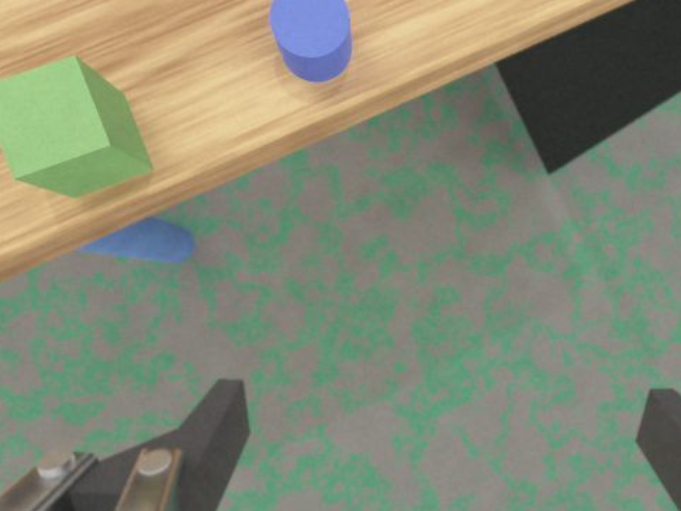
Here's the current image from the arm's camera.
EE vertical move in image to aim at the cube: up
EE vertical move in image to aim at the cylinder: up
EE vertical move in image to aim at the point at [135, 20]: up
EE vertical move in image to aim at the point at [379, 48]: up
